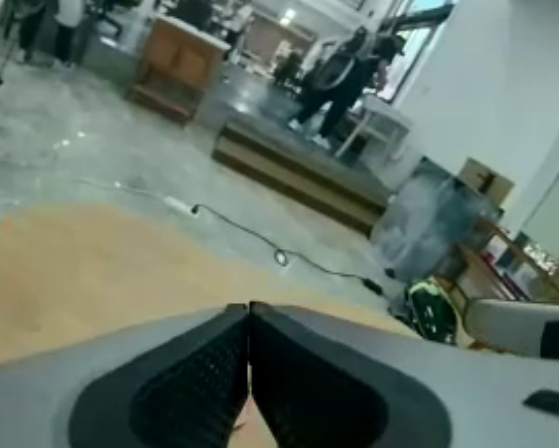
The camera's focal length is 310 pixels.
The surface at (186, 248) has a depth from the camera of 2 feet.
Looking through the camera, the surface at (27, 73) is about 5 feet away.
As for the surface at (473, 267) and the surface at (306, 403), the farther away is the surface at (473, 267).
Seen from the camera, the surface at (322, 226) lies at a depth of 8 feet.
The distance of the surface at (473, 267) from the surface at (186, 248) is about 7 feet.
